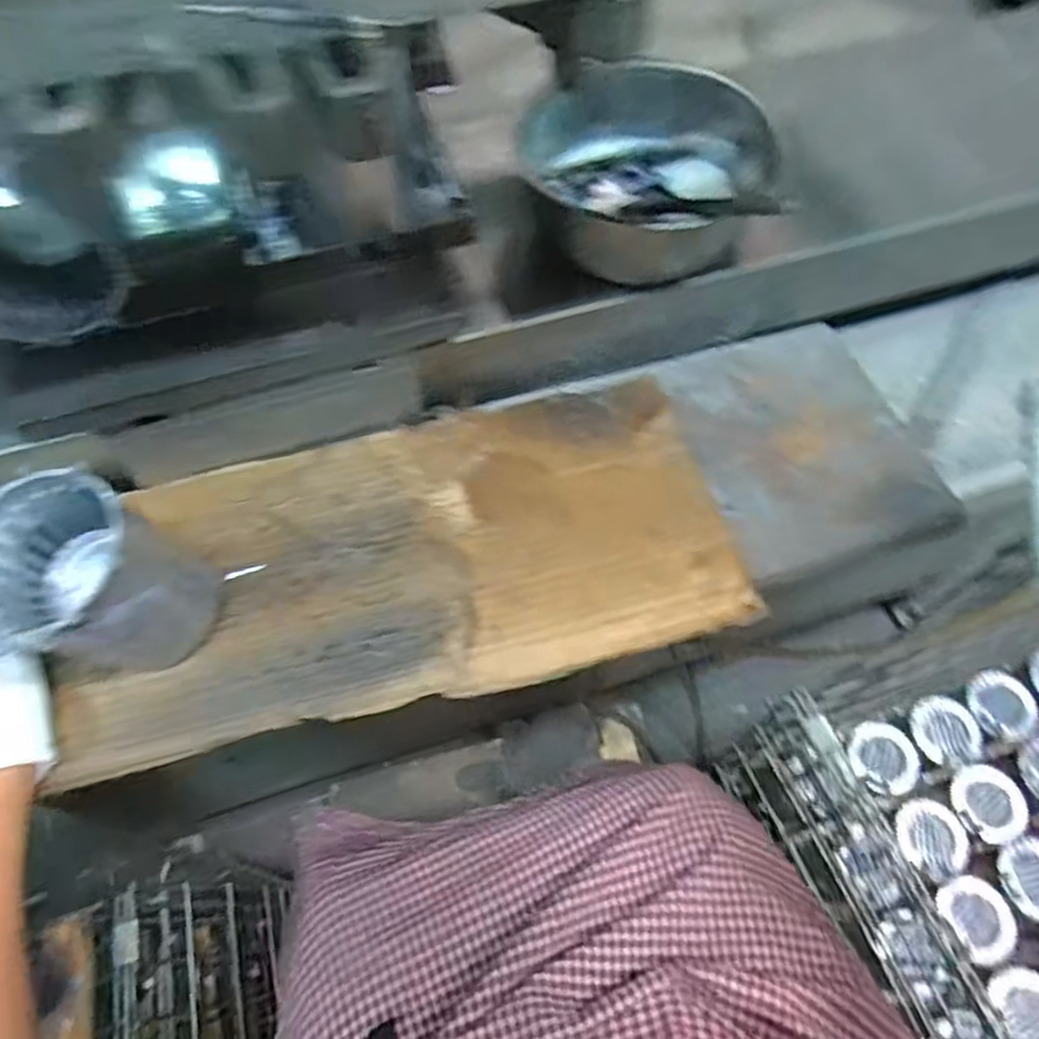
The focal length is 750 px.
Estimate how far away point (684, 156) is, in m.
0.503
